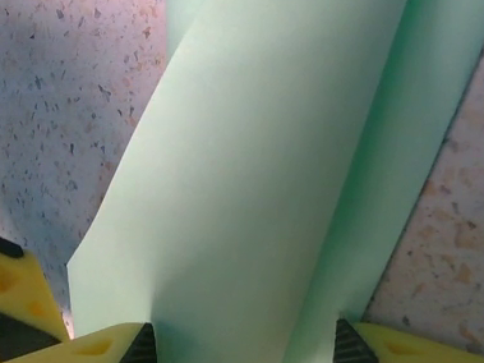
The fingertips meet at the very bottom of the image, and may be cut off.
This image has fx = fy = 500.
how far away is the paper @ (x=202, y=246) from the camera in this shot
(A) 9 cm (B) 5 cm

A

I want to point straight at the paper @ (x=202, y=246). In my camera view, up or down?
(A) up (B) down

A

